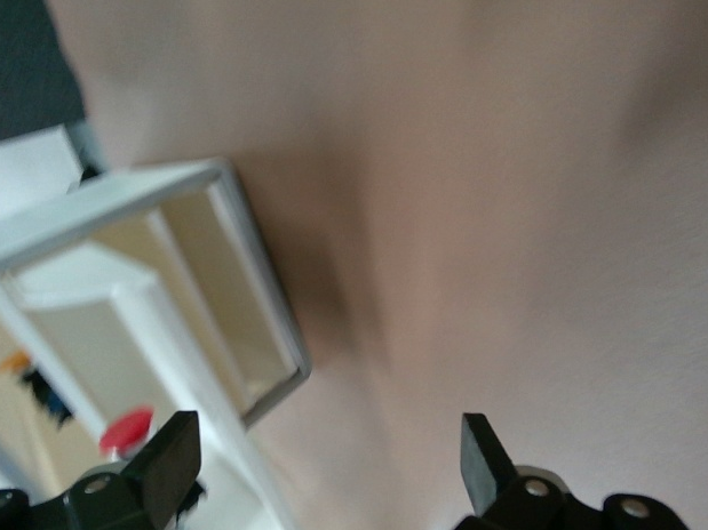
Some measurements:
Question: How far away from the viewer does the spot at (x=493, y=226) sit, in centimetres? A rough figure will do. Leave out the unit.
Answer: 25

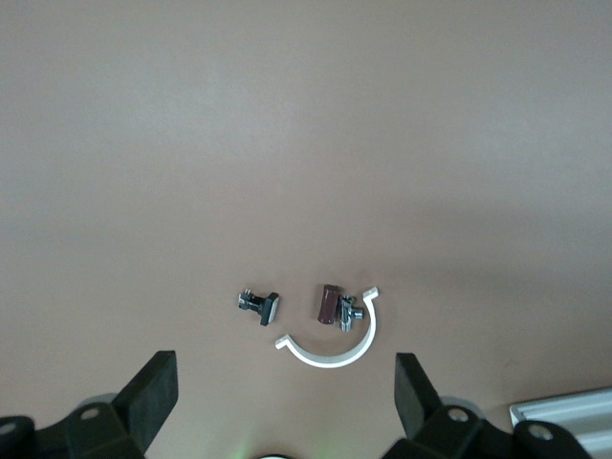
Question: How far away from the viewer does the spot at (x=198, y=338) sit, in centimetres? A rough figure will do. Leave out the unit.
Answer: 66

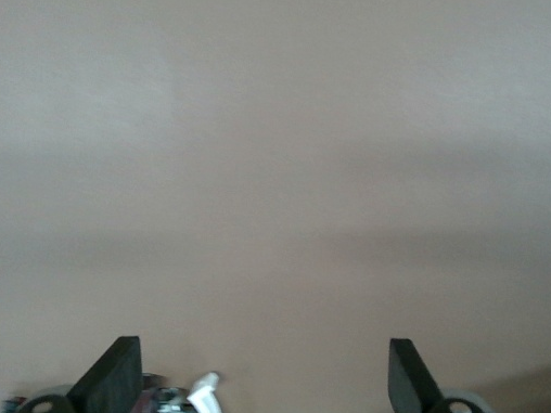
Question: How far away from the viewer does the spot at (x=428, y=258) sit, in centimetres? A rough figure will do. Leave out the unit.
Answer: 42

